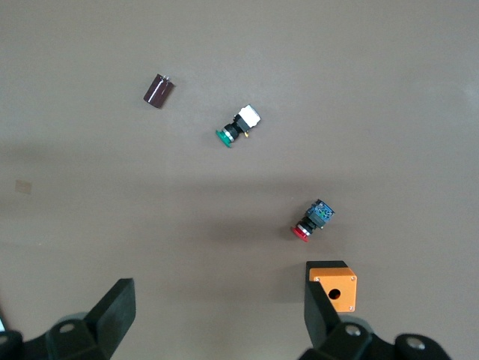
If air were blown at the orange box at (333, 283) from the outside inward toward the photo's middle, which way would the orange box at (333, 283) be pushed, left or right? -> left
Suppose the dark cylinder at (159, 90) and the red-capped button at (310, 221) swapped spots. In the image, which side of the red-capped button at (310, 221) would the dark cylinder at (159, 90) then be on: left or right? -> right
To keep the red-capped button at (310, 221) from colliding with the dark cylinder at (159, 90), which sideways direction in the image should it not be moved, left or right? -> left
